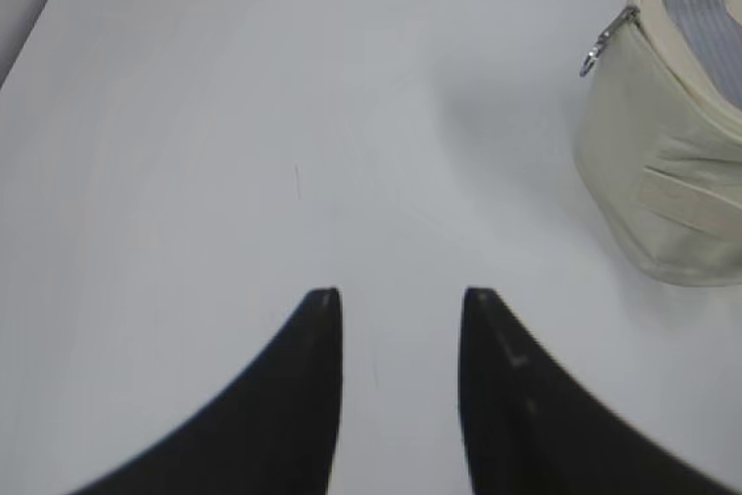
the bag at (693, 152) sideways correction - right by 5.7 inches
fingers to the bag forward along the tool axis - 7.8 inches
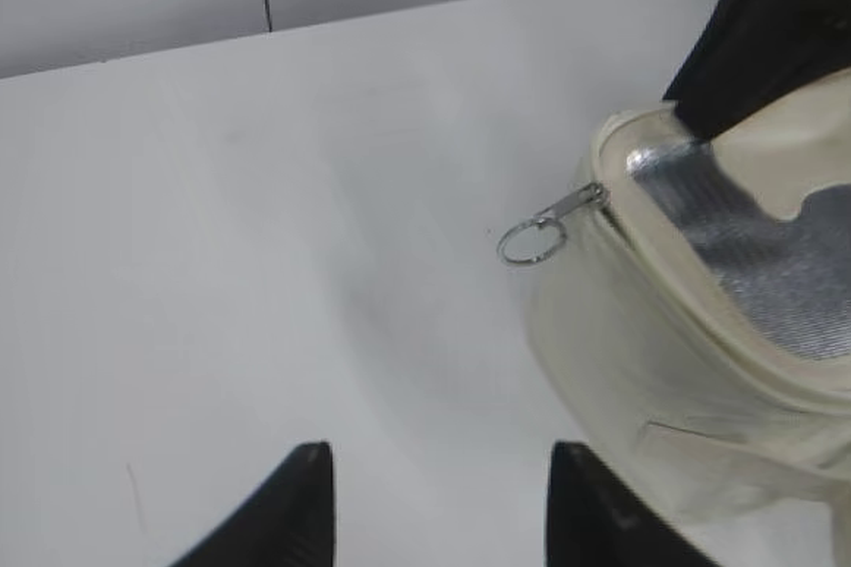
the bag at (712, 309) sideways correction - right by 3.5 inches
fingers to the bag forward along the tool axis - 4.5 inches
